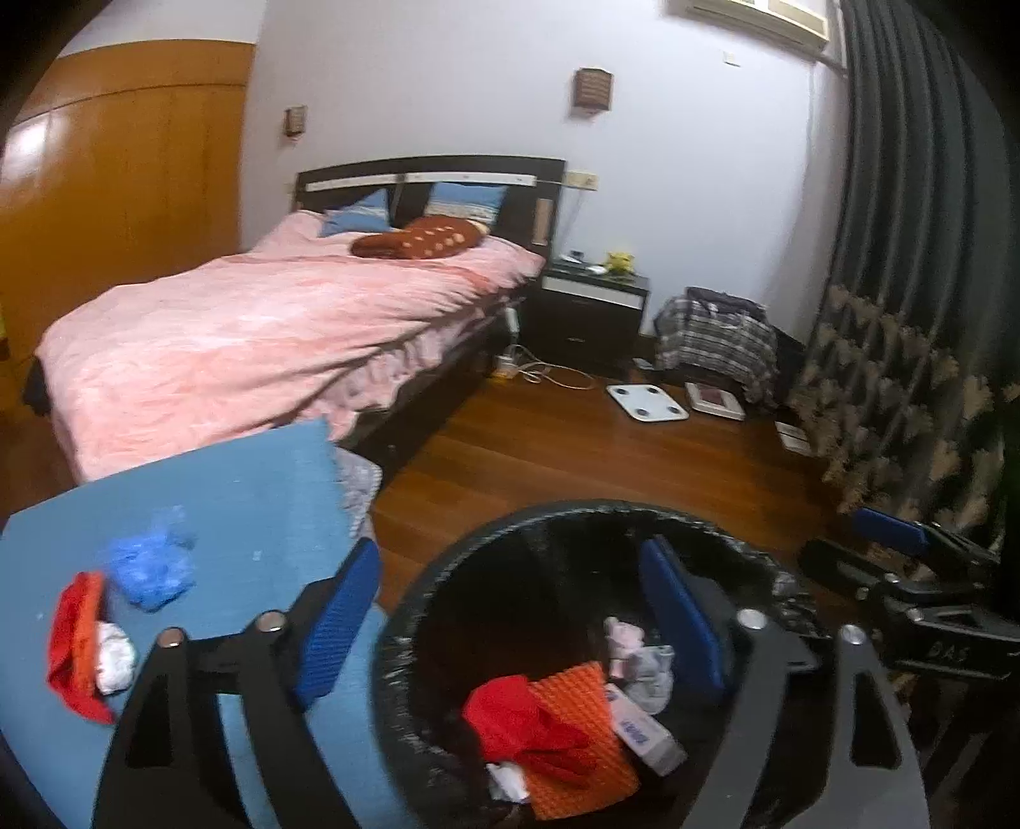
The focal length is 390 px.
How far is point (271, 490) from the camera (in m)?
0.34
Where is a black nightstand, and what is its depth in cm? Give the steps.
Position in the image: (579, 321)
Edges: (526, 302), (639, 330)
Size in the image = √((639 - 526)² + (330 - 302)²) = 116 px
Actual size ≈ 53.5 cm
Distance = focal length × actual size / size in the image = 390 × 53.5 / 116 = 179.9 cm
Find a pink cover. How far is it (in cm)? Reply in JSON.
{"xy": [224, 349], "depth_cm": 57.8}
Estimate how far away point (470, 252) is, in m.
1.55
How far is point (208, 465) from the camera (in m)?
0.36
